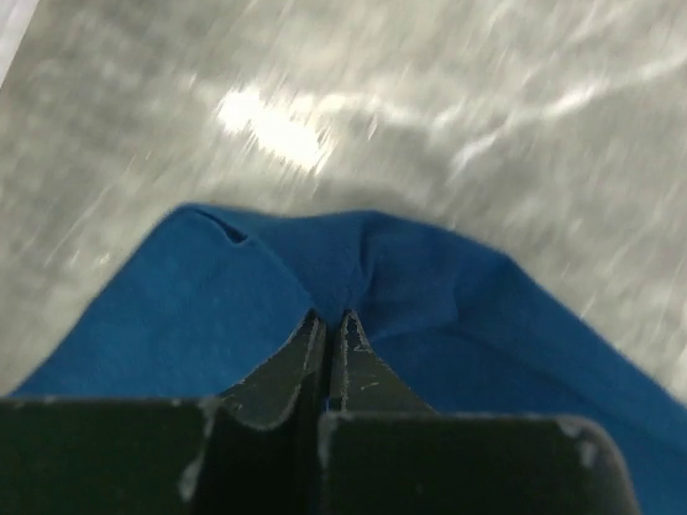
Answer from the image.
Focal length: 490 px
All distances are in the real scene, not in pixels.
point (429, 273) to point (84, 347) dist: 13.9 centimetres
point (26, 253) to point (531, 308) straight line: 19.8 centimetres
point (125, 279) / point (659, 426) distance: 22.3 centimetres
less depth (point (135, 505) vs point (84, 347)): point (135, 505)
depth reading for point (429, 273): 18.1 centimetres
